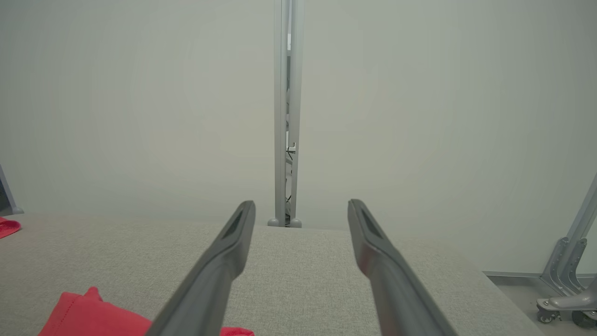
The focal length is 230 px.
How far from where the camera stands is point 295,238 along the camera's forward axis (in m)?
0.444

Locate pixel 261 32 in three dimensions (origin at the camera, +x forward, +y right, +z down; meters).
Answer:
(0.622, -0.101, -0.417)

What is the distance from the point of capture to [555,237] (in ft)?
2.389

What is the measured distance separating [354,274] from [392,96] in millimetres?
527

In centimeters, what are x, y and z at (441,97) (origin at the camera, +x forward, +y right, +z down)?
(64.1, 40.4, -24.7)

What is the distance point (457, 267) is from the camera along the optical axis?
0.380 m

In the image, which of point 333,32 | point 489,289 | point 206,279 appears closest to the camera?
point 206,279

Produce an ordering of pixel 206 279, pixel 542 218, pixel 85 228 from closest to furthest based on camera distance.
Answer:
pixel 206 279 < pixel 85 228 < pixel 542 218

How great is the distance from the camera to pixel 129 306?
26.3cm

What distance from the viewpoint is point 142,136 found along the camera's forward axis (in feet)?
2.346

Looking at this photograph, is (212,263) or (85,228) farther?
(85,228)

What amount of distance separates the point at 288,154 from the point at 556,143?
0.803 metres

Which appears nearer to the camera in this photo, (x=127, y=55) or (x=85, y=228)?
(x=85, y=228)

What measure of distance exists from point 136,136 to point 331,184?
2.077ft

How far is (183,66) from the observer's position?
65.3 centimetres

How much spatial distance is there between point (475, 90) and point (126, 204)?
115.1 cm

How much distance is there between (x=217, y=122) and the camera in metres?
0.696

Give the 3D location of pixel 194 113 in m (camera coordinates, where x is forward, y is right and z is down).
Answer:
(0.690, -0.313, -0.216)

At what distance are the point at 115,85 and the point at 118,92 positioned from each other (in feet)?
0.071

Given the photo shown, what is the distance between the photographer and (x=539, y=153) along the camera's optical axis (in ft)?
2.164

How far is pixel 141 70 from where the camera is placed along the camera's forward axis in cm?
65.9

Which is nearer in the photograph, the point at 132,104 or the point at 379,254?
the point at 379,254

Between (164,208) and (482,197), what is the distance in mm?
1042
